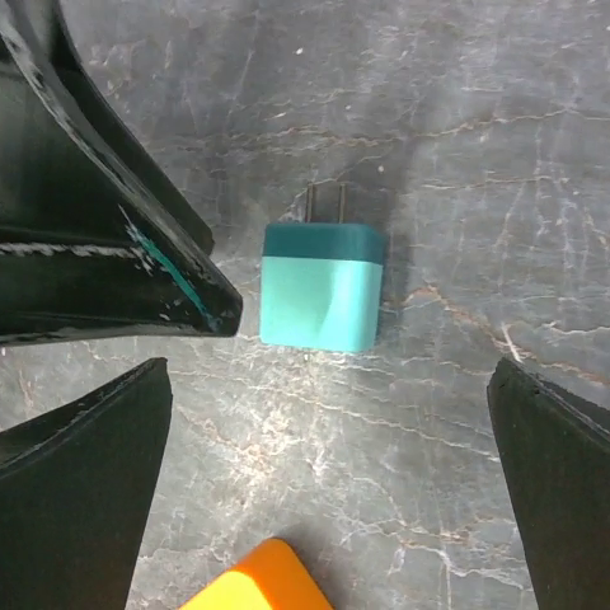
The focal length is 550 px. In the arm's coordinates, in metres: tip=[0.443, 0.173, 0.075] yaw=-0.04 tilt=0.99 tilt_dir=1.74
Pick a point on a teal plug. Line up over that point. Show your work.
Teal plug: pixel (320, 285)
Spot straight below the gripper: (382, 361)
Gap right in the image ≈ -0.015 m
Gap up in the image ≈ 0.027 m
Image right, in the arm's axes = (cos(yaw), sin(yaw)) = (cos(-0.04), sin(-0.04)) = (0.999, -0.040)
Image up, in the arm's axes = (-sin(yaw), cos(yaw)) = (0.040, 0.999)
Move = gap right × image right + gap up × image up = -0.015 × (0.999, -0.040) + 0.027 × (0.040, 0.999) = (-0.014, 0.028) m
Target = tip + move = (0.443, 0.173) + (-0.014, 0.028) = (0.429, 0.201) m
Length of the move = √((-0.014)² + 0.028²) = 0.031 m
Lined up already (within 0.02 m)? 0.031 ≥ 0.02, so no
